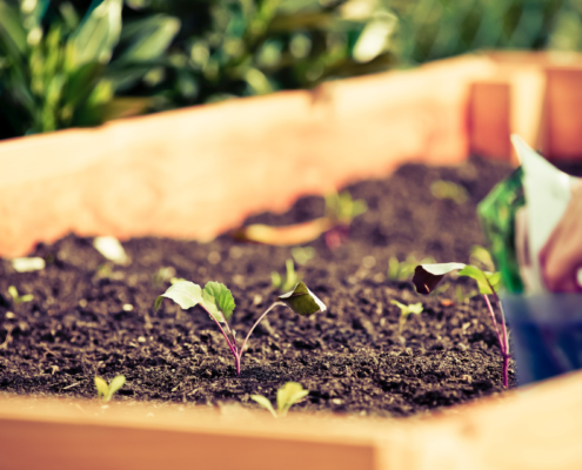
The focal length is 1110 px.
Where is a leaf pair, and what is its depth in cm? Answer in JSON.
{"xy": [439, 270], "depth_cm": 71.9}
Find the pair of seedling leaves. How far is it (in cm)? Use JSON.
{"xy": [226, 300], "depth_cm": 74.9}
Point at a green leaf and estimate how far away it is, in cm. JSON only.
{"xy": [148, 38], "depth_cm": 130.9}
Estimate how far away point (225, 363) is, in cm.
78.3
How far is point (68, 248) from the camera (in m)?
1.056
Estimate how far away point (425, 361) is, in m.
0.770
